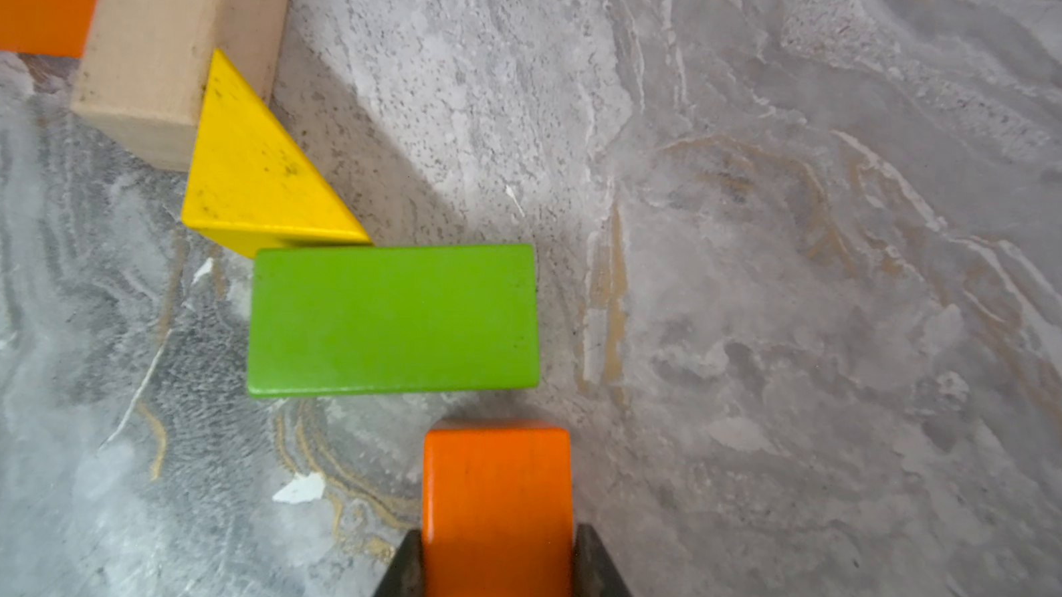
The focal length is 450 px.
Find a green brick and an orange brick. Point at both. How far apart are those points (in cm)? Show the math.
Green brick: at (370, 319), depth ~ 9.5 cm
Orange brick: at (495, 481), depth ~ 8.4 cm
Gap across the image ~ 3.8 cm
Depth gap = 9.5 - 8.4 = 1.1 cm
Distance = sqrt(gap across the image**2 + depth gap**2) = sqrt(3.8**2 + 1.1**2) = 4.0 cm
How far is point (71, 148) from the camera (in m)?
0.13
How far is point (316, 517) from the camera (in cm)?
11.5
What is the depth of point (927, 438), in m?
0.12
